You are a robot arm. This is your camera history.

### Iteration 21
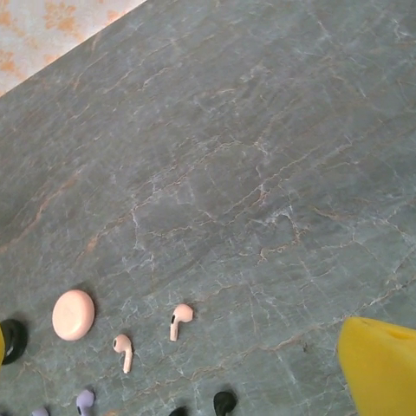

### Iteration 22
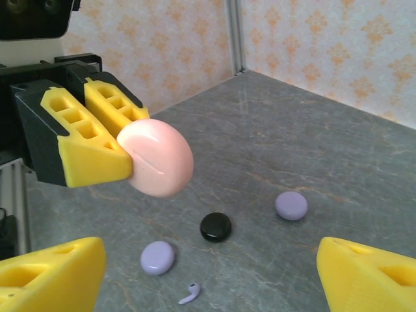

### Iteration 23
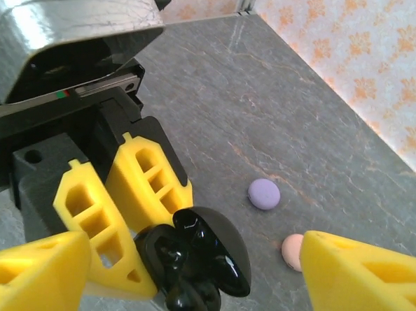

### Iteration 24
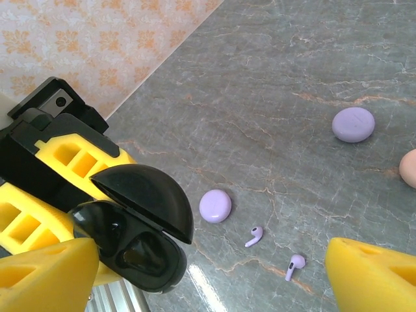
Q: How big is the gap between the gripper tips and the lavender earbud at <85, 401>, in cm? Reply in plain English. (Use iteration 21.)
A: 27.0 cm away.
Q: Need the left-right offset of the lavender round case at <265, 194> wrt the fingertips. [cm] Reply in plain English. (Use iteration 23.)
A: About 10.7 cm right.
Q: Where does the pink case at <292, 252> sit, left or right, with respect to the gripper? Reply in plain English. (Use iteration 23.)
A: Right, no doubt.
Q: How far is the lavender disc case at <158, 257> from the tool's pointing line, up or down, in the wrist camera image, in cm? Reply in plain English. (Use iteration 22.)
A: Just 22.1 cm down.
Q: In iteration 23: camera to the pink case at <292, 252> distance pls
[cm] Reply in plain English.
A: I'd estimate 37.2 cm.
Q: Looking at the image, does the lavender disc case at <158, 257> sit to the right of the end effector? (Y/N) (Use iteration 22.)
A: N.
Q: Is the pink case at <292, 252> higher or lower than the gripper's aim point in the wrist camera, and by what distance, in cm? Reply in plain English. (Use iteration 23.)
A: Move 22.7 cm down.
